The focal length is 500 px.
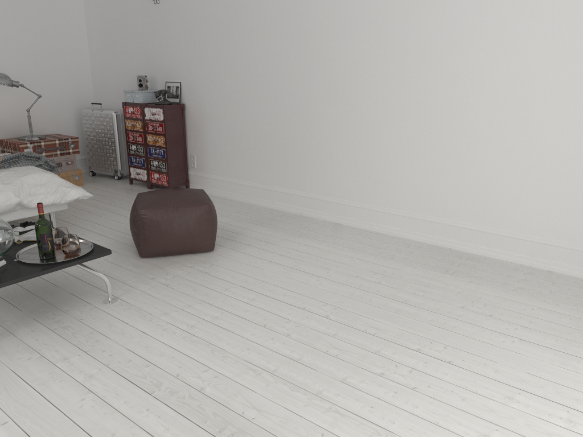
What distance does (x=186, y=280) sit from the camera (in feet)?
10.5

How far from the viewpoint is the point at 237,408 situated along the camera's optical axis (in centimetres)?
201

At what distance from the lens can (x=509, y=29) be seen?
3.22m

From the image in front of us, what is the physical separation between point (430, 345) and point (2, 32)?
5.57 metres

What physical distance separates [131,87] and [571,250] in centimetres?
485

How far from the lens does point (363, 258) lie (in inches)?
141

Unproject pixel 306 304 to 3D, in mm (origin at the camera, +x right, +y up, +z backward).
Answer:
(86, -493, -2887)

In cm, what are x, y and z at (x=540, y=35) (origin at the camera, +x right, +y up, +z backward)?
(154, 113, -311)

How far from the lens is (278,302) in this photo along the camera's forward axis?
2916 mm

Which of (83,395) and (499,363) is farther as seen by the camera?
(499,363)

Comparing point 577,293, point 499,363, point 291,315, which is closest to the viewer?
point 499,363

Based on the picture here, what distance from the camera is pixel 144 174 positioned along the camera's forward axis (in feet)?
18.5

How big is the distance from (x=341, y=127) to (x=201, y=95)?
175 cm

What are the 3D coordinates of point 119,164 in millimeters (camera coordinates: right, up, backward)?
(-2042, 640, -6005)

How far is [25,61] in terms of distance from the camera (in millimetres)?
5751

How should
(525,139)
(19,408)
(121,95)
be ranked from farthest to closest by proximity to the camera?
(121,95)
(525,139)
(19,408)

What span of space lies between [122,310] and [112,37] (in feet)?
13.9

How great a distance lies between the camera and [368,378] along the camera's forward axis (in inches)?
86.7

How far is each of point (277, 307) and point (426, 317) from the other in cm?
82

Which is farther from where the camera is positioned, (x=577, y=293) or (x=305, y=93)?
(x=305, y=93)

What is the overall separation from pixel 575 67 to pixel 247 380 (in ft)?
8.63

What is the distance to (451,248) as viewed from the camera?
3.77 m
